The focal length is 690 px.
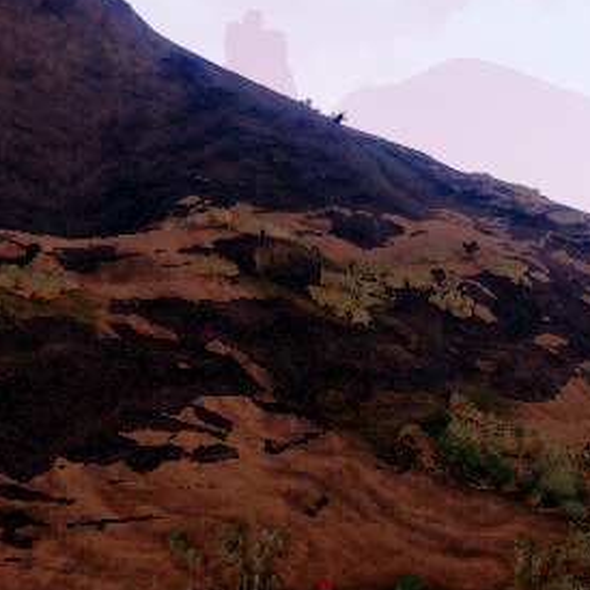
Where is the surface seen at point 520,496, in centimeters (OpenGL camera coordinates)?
(183, -163, -528)

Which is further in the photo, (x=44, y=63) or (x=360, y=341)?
(x=44, y=63)

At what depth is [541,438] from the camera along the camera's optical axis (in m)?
6.88

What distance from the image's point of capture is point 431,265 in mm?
12220

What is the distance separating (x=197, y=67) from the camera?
18748mm

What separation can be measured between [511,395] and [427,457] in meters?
3.17

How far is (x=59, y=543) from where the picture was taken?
3.64 meters

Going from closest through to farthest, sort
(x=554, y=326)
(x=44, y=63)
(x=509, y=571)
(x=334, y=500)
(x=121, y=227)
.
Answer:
1. (x=509, y=571)
2. (x=334, y=500)
3. (x=554, y=326)
4. (x=121, y=227)
5. (x=44, y=63)

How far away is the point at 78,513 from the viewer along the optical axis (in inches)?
155

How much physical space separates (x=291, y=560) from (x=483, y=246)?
36.8ft

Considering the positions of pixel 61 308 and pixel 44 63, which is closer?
pixel 61 308

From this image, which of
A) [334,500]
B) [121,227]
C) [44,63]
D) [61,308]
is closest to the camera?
[334,500]

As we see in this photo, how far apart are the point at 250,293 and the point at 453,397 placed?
257cm

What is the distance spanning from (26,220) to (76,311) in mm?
7127

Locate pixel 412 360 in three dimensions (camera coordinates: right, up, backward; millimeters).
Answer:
(1410, -811, -8142)

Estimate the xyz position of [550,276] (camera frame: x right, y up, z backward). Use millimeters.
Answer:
(4942, 290, -13322)

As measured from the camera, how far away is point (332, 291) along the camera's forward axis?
9240 millimetres

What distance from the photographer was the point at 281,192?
15340mm

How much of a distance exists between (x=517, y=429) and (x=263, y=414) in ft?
9.49

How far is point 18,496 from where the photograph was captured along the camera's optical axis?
395 cm

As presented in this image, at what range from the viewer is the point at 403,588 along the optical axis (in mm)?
3133

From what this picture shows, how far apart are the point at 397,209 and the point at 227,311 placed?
9.77 meters

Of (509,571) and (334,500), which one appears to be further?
(334,500)
